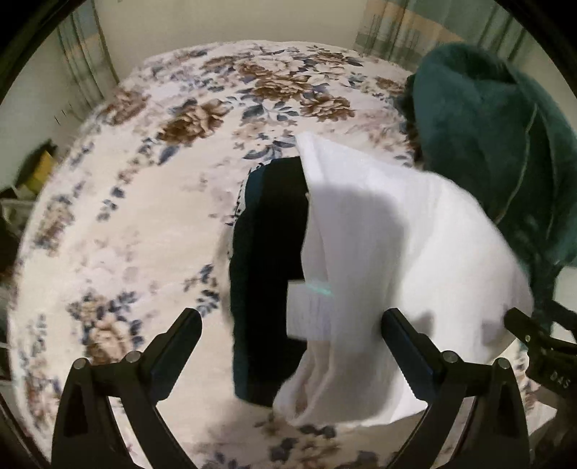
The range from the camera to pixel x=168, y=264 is 31.5 cm.
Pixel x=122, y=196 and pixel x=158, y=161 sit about 10.4 cm from each other.
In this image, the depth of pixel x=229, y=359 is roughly 27.4 cm.
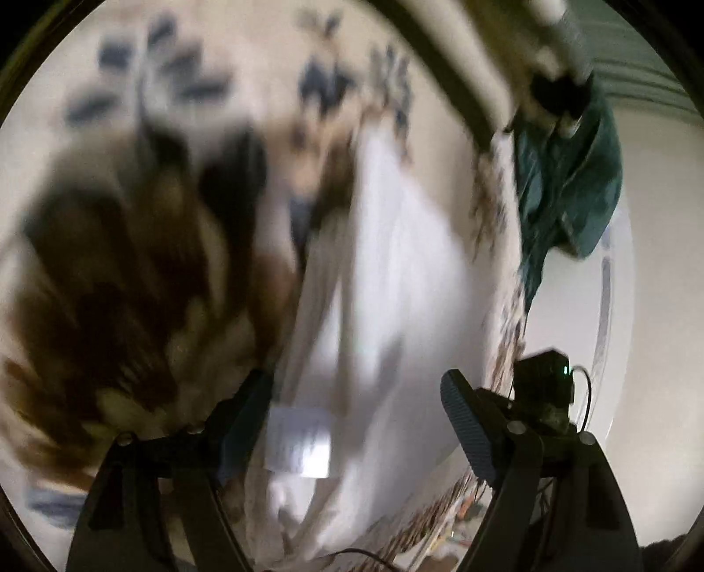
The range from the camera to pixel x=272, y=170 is 10.2 cm.
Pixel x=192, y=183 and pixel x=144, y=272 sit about 3.5 cm from each other.
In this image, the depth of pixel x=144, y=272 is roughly 6.9 cm.
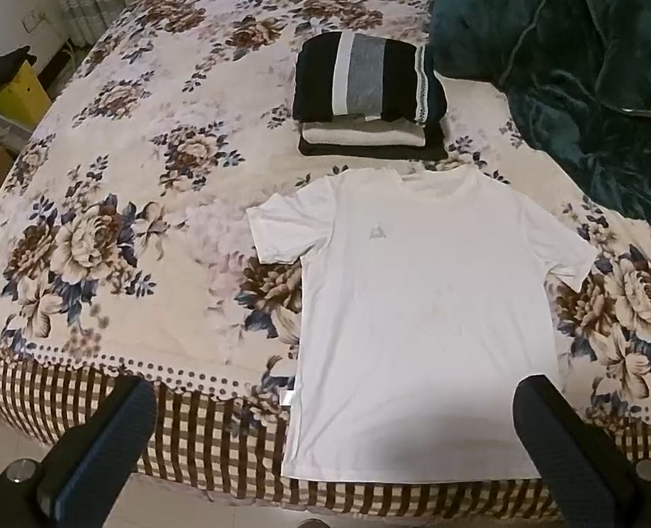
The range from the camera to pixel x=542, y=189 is 87.5 cm.
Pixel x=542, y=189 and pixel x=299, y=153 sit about 55.0 cm from each other.
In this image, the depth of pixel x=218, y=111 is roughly 100.9 cm.
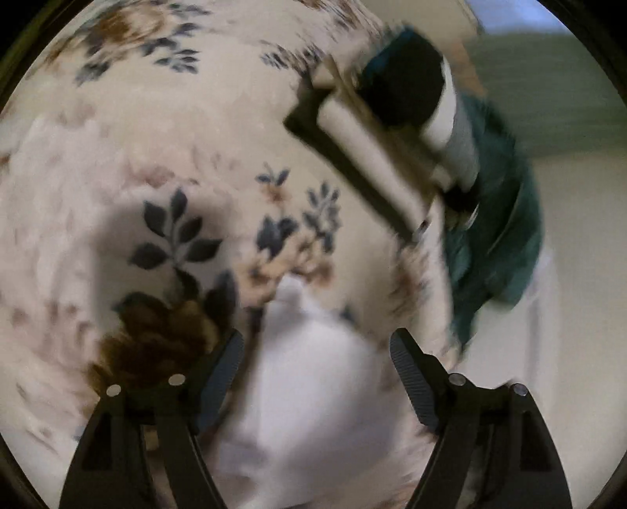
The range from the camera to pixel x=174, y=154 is 18.3 cm.
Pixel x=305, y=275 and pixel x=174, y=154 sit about 18.6 cm from each other.
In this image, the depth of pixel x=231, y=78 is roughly 23.1 cm.
